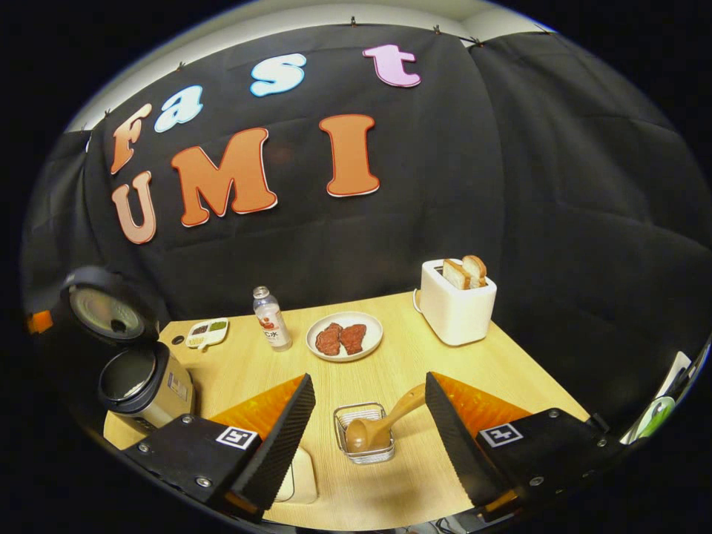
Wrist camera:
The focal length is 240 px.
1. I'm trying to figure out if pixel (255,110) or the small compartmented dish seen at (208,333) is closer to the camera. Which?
Pixel (255,110)
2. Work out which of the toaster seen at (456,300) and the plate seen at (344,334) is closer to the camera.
The toaster
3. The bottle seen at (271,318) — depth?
529 mm
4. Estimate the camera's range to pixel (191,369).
487 mm
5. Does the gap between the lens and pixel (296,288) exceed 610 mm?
Yes
